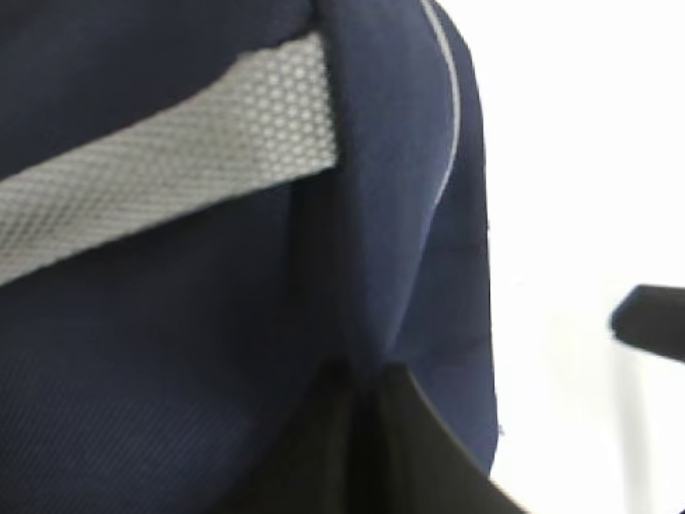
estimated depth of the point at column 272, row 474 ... 8.1 centimeters
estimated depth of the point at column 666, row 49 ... 54.9 centimeters
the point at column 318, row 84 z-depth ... 10.4 centimeters
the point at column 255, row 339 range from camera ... 12.7 centimeters
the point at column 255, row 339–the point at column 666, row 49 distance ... 53.4 centimeters
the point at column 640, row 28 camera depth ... 52.9 centimeters
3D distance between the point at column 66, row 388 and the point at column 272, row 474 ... 5.4 centimeters
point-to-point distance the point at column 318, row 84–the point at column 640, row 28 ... 50.7 centimeters
